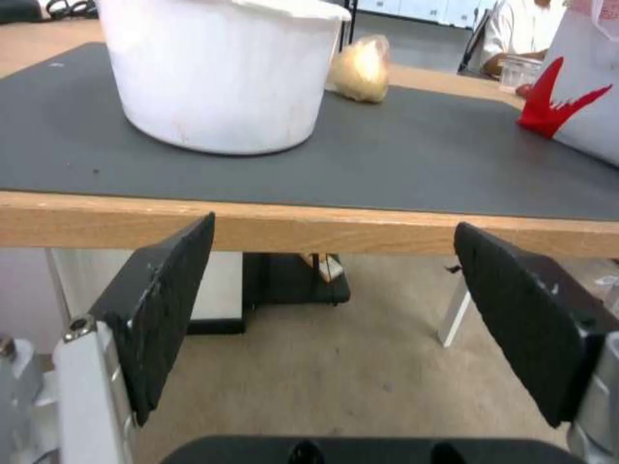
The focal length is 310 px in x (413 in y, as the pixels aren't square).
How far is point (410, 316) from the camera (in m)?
1.34
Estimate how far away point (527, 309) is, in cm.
9.0
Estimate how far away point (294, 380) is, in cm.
105.6
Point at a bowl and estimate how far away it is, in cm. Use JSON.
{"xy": [219, 69], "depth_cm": 23.2}
